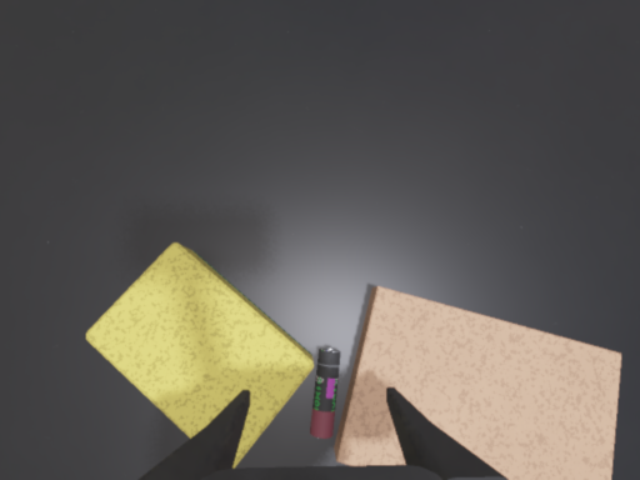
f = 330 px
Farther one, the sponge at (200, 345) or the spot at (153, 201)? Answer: spot at (153, 201)
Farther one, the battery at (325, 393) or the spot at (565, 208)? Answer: spot at (565, 208)
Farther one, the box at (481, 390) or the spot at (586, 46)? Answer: spot at (586, 46)
